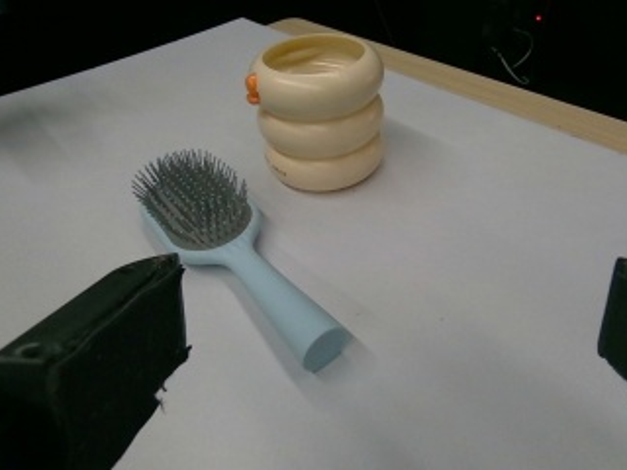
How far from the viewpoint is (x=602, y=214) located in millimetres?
301

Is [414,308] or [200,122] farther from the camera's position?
[200,122]

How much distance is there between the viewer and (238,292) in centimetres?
29.1

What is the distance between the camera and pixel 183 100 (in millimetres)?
509

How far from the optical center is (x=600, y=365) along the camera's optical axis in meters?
0.219

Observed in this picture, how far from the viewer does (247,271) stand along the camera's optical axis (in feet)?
0.914

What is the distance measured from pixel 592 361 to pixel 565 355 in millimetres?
14

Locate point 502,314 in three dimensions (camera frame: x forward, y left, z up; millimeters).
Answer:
(251, -116, -49)

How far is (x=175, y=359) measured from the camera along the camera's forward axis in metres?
0.084

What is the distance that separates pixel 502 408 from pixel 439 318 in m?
0.062

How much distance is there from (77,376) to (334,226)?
0.271 metres

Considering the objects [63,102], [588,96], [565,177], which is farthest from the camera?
[588,96]

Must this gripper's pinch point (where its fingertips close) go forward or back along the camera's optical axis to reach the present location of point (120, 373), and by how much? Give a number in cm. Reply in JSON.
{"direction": "back", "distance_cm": 4.2}

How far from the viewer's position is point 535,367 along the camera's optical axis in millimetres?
224

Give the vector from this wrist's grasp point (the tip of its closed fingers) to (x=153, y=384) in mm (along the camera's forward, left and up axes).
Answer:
(-33, 46, -20)

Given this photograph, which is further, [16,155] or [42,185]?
[16,155]

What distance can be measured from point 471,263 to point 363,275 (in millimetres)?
74

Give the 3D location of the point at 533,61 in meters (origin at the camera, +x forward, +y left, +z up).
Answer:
(1.515, -0.821, 0.646)

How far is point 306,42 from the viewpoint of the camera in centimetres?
35.2

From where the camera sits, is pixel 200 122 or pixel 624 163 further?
pixel 200 122

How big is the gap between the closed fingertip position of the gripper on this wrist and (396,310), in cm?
16.2

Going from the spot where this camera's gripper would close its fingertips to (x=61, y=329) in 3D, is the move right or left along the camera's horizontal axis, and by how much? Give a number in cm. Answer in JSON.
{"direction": "left", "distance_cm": 5.4}

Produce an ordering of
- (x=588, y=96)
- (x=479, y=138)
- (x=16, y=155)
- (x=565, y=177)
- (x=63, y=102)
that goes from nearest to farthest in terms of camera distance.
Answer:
(x=565, y=177) < (x=479, y=138) < (x=16, y=155) < (x=63, y=102) < (x=588, y=96)

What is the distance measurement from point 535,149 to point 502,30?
1.345 metres

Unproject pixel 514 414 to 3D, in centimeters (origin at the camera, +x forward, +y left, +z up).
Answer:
(20.8, -10.2, -9.1)

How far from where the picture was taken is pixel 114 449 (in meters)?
0.069

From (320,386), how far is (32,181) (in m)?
0.350
